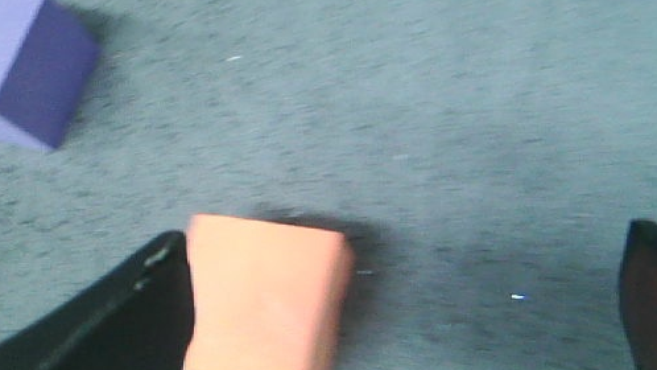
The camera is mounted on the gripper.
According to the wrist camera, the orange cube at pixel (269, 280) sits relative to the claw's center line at 3.2 inches down.
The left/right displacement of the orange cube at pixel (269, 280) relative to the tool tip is 2.2 inches left.
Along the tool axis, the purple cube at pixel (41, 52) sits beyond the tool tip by 7.5 inches.
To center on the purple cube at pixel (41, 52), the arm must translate left.
